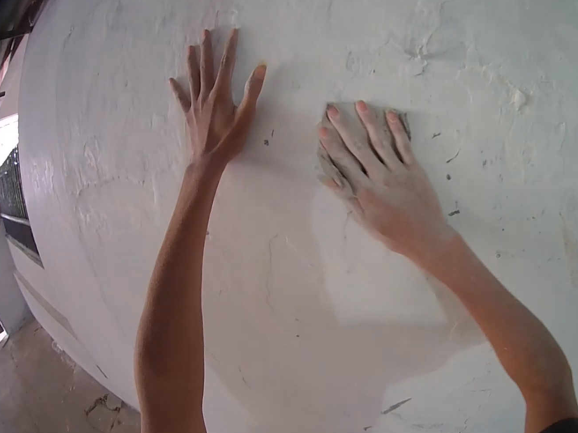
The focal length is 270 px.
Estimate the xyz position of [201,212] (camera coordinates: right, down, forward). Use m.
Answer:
(-0.096, -0.006, 0.286)

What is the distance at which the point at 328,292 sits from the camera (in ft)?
1.24

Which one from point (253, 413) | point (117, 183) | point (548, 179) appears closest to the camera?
point (548, 179)

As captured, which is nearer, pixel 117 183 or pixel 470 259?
pixel 470 259

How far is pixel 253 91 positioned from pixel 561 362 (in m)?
0.48

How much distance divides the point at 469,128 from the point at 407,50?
0.360 feet

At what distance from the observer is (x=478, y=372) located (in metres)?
0.35

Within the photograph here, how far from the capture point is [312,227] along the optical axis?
1.129 feet

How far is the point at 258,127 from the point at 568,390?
495 millimetres

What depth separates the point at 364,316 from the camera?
0.37m

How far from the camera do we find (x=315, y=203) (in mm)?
332

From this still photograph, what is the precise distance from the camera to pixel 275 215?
35.6cm

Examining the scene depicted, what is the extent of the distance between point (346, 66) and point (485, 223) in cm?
24.9

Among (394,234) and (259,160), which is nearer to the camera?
(394,234)

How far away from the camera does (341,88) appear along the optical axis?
10.68 inches

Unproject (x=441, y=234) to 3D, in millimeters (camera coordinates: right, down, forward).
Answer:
(149, 17, 237)

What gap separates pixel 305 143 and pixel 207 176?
11.8 centimetres

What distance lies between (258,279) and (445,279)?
0.27m

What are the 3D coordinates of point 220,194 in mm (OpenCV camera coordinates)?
(-96, -32, 373)

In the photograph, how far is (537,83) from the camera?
0.18 m

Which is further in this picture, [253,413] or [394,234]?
[253,413]

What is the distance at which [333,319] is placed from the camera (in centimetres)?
39.4

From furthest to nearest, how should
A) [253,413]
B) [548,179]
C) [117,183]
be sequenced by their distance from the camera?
[253,413] → [117,183] → [548,179]
